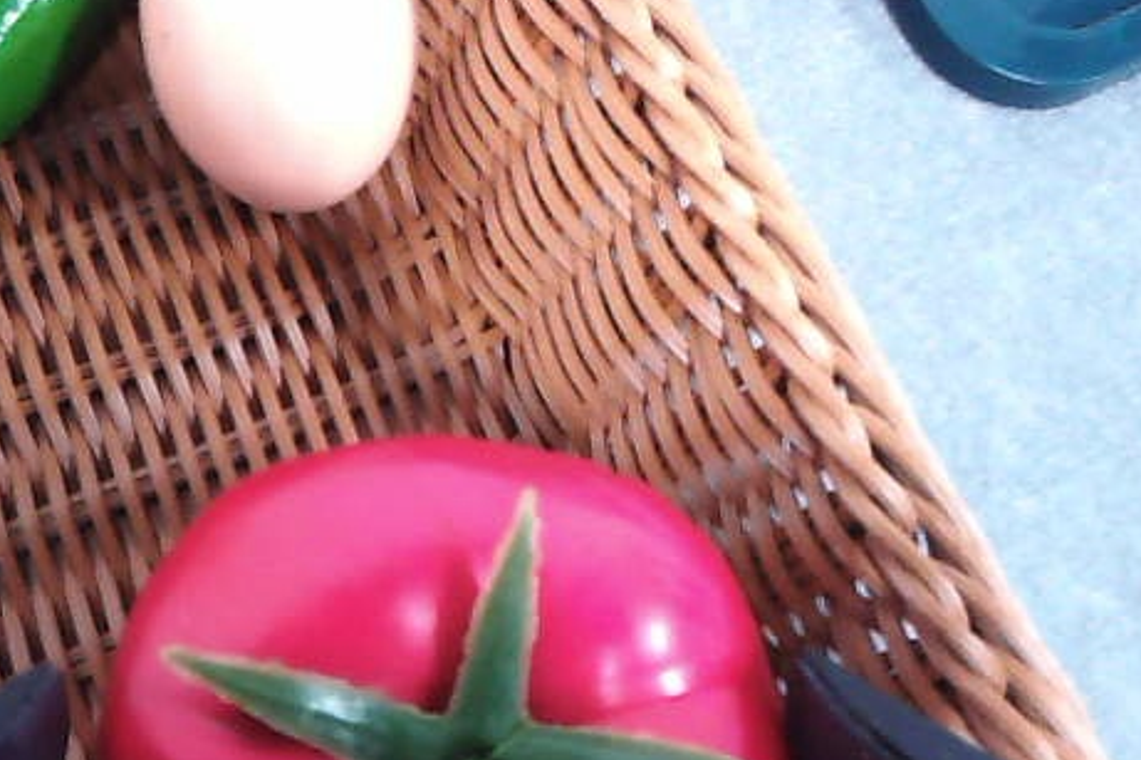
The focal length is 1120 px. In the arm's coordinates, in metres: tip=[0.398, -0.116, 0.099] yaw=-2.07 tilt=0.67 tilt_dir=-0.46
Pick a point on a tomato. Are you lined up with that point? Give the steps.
Tomato: at (451, 743)
Where the gripper would land if lowered straight down: (440, 689)
Gap right in the picture: about 0.001 m
Gap up in the picture: about -0.006 m
Picture right, in the arm's axes = (cos(yaw), sin(yaw)) = (cos(-2.07), sin(-2.07)) = (-0.479, -0.878)
Picture up, in the arm's axes = (-sin(yaw), cos(yaw)) = (0.878, -0.479)
Move = gap right * picture right + gap up * picture up = 0.001 * (-0.479, -0.878) + (-0.006) * (0.878, -0.479) = (-0.006, 0.002) m
New position = tip + move = (0.398, -0.116) + (-0.006, 0.002) = (0.392, -0.114) m
Length of the move = sqrt((-0.006)^2 + 0.002^2) = 0.006 m
Lined up (within 0.02 m)? 0.006 < 0.02, so yes
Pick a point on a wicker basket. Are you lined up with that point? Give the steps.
Wicker basket: at (711, 394)
Where the gripper would land if lowered straight down: (440, 689)
Gap right in the picture: about 0.037 m
Gap up in the picture: about 0.041 m
Picture right, in the arm's axes = (cos(yaw), sin(yaw)) = (cos(-2.07), sin(-2.07)) = (-0.479, -0.878)
Picture up, in the arm's axes = (-sin(yaw), cos(yaw)) = (0.878, -0.479)
Move = gap right * picture right + gap up * picture up = 0.037 * (-0.479, -0.878) + 0.041 * (0.878, -0.479) = (0.018, -0.052) m
New position = tip + move = (0.398, -0.116) + (0.018, -0.052) = (0.416, -0.168) m
Length of the move = sqrt(0.018^2 + (-0.052)^2) = 0.055 m
Lined up (within 0.02 m)? 0.055 >= 0.02, so no
